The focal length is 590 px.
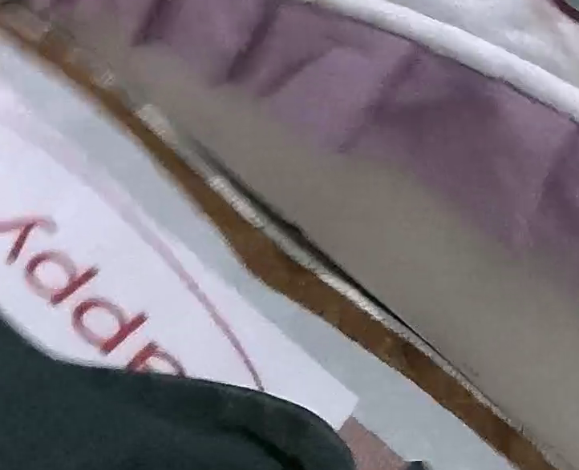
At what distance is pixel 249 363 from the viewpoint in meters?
0.222

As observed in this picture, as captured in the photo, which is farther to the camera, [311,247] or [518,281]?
[311,247]

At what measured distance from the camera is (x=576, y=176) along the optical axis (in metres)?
0.165

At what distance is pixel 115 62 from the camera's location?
0.269 m

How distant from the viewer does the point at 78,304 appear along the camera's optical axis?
212 mm

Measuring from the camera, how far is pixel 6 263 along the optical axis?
0.692ft

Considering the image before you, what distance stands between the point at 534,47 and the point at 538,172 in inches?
1.55

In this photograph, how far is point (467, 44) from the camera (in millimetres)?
171

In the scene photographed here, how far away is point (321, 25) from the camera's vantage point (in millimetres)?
197

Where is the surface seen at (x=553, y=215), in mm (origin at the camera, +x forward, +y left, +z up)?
(175, -82, 8)

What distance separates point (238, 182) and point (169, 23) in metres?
0.078

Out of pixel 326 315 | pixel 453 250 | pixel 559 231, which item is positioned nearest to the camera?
pixel 559 231

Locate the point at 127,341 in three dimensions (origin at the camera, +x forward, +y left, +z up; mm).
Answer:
(210, 59, -37)

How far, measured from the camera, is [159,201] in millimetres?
255

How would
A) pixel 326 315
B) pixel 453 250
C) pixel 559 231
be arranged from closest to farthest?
pixel 559 231 < pixel 453 250 < pixel 326 315

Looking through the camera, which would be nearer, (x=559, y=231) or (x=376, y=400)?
(x=559, y=231)

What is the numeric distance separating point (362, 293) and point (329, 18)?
12.0 centimetres

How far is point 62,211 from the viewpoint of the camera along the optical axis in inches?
9.24

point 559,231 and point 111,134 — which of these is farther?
point 111,134

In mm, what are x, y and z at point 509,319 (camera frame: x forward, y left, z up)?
(215, -84, -31)

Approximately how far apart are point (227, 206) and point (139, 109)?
6.7cm

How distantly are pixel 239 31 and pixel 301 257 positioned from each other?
0.329 feet

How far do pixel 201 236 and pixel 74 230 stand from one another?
5.4cm
